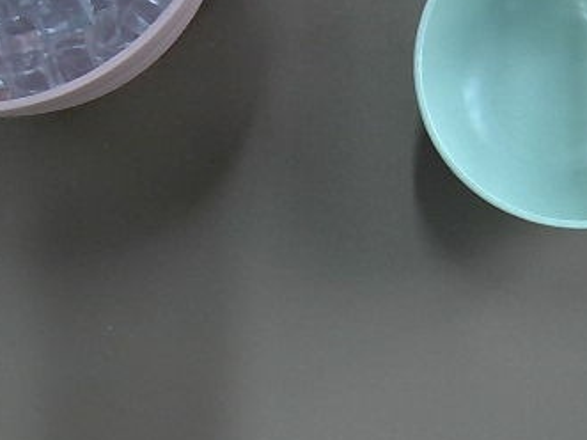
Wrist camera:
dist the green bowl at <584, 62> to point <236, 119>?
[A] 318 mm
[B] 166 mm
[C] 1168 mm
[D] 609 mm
[B] 166 mm
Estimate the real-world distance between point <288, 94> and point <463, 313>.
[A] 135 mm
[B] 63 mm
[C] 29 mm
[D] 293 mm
[A] 135 mm
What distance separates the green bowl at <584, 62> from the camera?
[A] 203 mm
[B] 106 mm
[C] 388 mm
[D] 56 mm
[C] 388 mm
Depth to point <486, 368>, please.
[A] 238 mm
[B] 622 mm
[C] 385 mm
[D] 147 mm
[C] 385 mm
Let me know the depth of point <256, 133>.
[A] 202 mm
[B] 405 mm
[B] 405 mm
